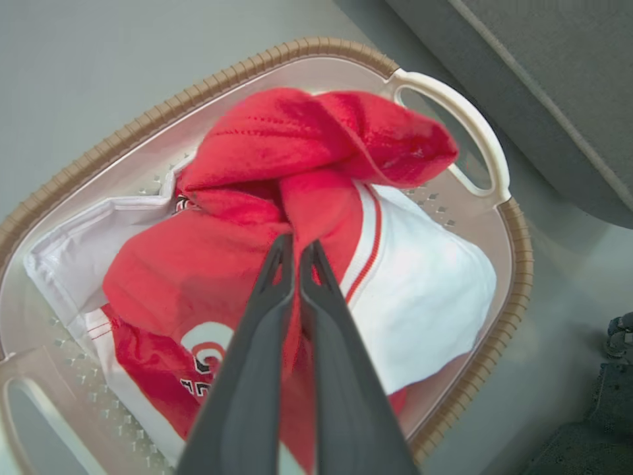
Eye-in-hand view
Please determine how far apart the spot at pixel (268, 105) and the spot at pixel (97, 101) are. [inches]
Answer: 11.2
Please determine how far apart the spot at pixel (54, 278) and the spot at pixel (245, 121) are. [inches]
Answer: 5.6
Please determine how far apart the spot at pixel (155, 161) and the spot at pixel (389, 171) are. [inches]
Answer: 5.6
